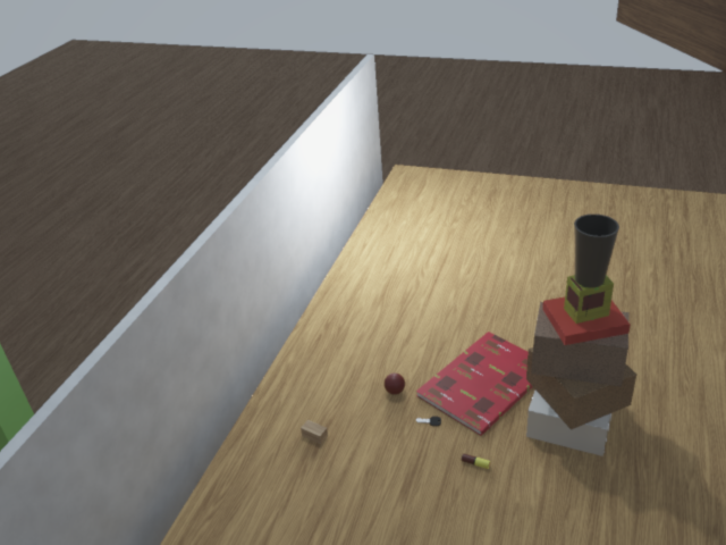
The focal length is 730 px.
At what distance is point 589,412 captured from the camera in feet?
4.05

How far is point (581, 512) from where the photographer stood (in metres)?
1.19

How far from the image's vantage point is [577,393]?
120.4cm

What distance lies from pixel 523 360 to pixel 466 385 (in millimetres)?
138

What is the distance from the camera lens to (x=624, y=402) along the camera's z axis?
4.136ft

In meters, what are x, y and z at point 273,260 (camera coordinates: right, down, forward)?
(-0.195, -0.026, 1.608)

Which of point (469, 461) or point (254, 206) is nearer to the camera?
point (469, 461)

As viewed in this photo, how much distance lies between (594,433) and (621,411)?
13.6cm

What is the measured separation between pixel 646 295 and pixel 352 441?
0.77 meters

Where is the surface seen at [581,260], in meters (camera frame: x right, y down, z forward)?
(0.342, -0.019, 1.125)

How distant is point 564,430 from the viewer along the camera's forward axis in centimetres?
127.7

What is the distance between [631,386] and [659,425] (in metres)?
0.14

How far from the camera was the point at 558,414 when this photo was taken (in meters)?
1.26

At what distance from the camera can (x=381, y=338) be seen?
1583 millimetres

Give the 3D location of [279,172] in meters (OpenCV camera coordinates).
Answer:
(-0.180, -0.217, 1.579)

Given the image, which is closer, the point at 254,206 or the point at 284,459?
the point at 284,459

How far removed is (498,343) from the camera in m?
1.52

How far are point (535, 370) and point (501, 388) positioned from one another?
0.18m

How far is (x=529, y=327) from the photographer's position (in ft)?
5.17

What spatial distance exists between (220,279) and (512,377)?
600mm
